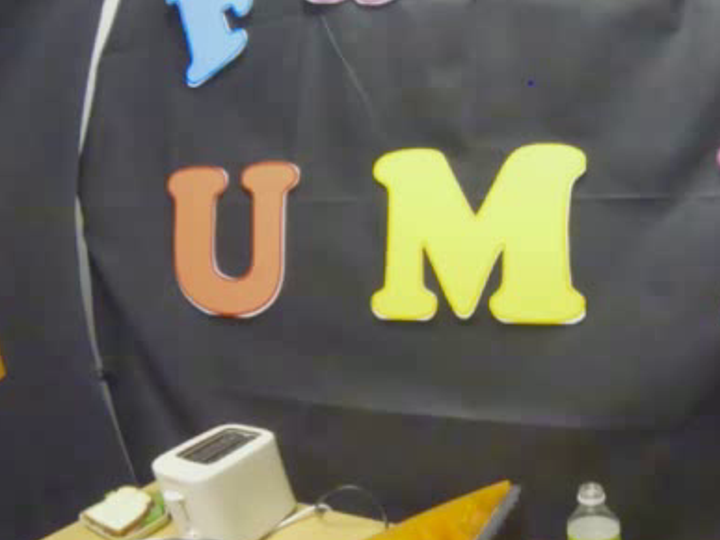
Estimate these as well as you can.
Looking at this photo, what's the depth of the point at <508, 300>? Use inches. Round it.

Close to 35 inches.

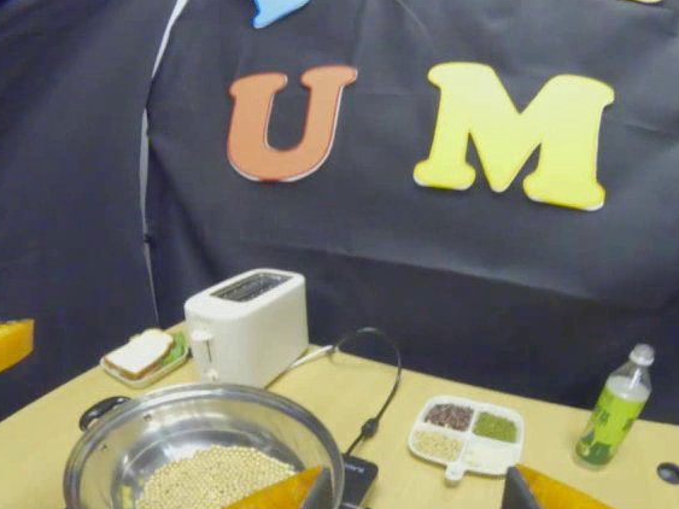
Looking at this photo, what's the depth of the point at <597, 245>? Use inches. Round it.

Close to 22 inches.

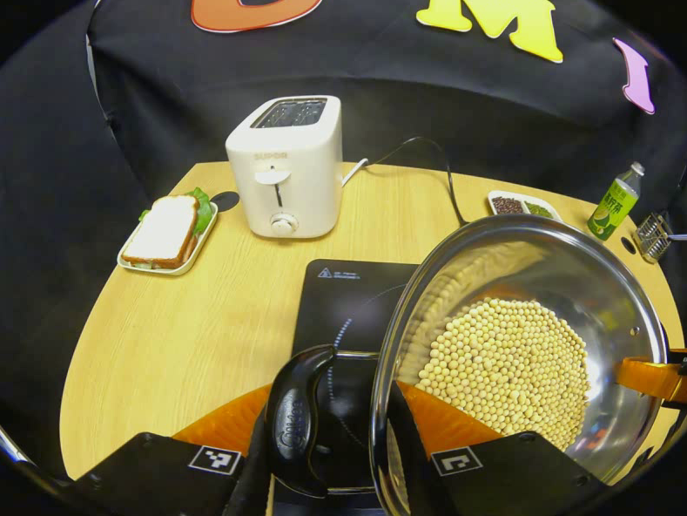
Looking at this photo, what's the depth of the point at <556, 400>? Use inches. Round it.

Close to 6 inches.

